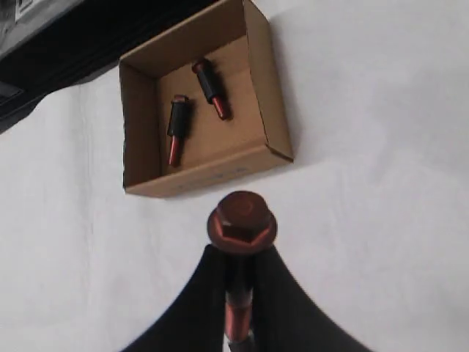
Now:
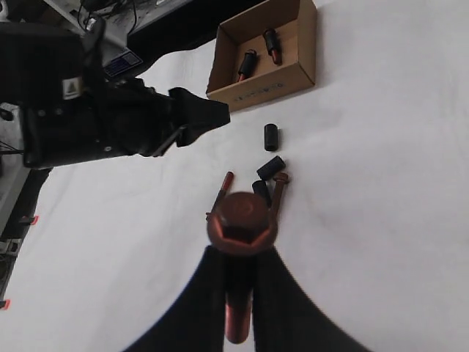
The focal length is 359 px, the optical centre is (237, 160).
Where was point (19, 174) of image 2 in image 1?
out of view
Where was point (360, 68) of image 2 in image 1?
[364, 136]
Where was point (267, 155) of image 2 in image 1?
hidden
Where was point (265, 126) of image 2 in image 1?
hidden
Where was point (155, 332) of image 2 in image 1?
on the gripper
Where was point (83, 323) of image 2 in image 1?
out of view
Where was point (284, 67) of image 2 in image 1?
[245, 153]
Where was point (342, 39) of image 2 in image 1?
[322, 80]
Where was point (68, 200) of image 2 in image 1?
out of view
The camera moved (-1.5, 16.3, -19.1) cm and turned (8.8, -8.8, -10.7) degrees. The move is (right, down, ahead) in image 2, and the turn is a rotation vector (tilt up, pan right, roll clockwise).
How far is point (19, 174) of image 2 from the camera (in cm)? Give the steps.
Match in image 1: out of view, so can't triangulate
Estimated depth: about 239.6 cm
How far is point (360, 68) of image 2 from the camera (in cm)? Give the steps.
Match in image 1: (364, 136)
Lens distortion: small
With the camera's turn undone = (364, 136) rotated by (-8.8, 8.8, 10.7) degrees = (428, 223)
Disparity in y = 223 - 68 = 155 px
Pixels from centre = 223 - 160 = 63 px
Depth = (focal length * move down - pixels from centre * move ahead) / disparity = (359 * 16.3 - 63 * (-19.1)) / 155 = (5851.7 - (-1203.3)) / 155 = 7055 / 155 = 45.5 cm
